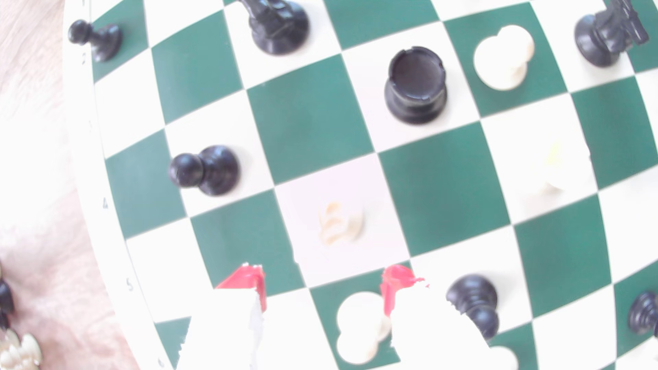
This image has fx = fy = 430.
The distance between the lens and the cream pawn at (359, 326) is 12.9 cm.
From the viewpoint of this photo, the spot at pixel (442, 132) is 13.7 cm away.
Seen from the camera, the spot at pixel (446, 159) lies at a depth of 13.7 cm.
